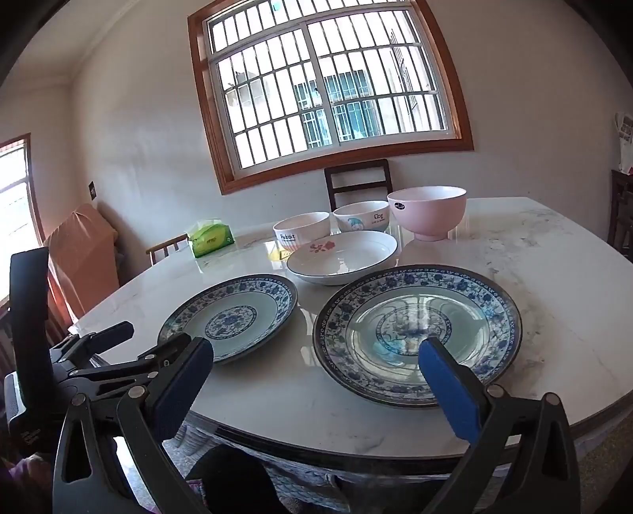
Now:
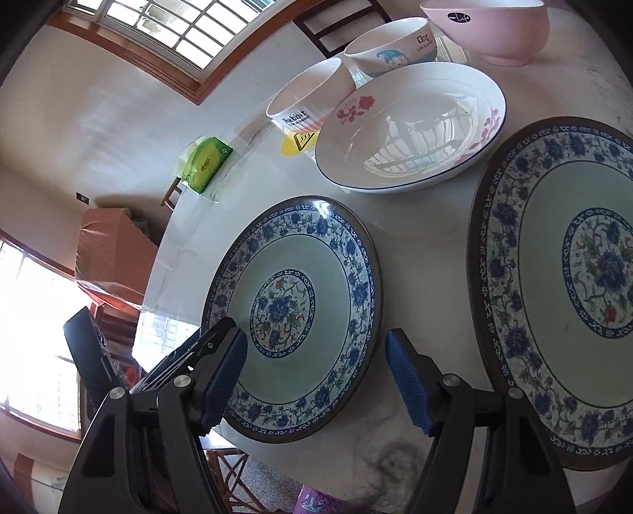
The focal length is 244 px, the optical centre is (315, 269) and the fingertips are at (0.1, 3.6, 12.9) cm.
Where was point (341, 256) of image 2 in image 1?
[278, 302]
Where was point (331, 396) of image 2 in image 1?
[242, 349]
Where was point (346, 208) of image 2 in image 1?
[292, 284]
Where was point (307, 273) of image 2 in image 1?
[257, 308]
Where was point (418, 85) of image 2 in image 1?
[360, 243]
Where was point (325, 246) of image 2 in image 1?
[272, 298]
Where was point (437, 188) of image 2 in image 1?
[340, 289]
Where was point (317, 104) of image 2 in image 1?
[303, 235]
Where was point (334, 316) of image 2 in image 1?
[262, 326]
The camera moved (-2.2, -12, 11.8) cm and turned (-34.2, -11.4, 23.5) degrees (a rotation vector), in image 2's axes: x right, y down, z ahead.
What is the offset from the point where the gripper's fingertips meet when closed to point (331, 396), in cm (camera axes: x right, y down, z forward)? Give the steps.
Same point in image 1: (242, 349)
Lens distortion: large, but it mostly cancels out here
Without the rotation = (242, 349) rotated by (34.2, 11.4, -23.5) degrees = (300, 214)
Parallax in y = 214 - 396 = -182 px
Pixels from centre = 214 - 269 = -55 px
Depth = (focal length * move down - pixels from centre * move ahead) / parallax = (244 * (-12) - (-55) * 11.8) / (-182) = (-2928 - (-649)) / (-182) = -2279 / (-182) = 12.5 cm
Right of the camera ~ 0.9 cm
Down from the camera ~ 7.2 cm
Offset = (right, down, depth) - fingertips = (0.9, 7.2, 12.5) - (0.1, 3.6, 12.9) = (0.8, 3.6, -0.4) cm
If I closed now, would that point be between the fingertips? no
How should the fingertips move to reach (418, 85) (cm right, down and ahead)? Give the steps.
Same point in image 1: (360, 243)
Lens distortion: too large to triangulate
Depth by eye ~ 18.2 cm
Right of the camera ~ 10.6 cm
Down from the camera ~ -19.1 cm
Offset = (right, down, depth) - fingertips = (10.6, -19.1, 18.2) - (0.1, 3.6, 12.9) = (10.5, -22.7, 5.3) cm
If I closed now, would that point be between the fingertips? no
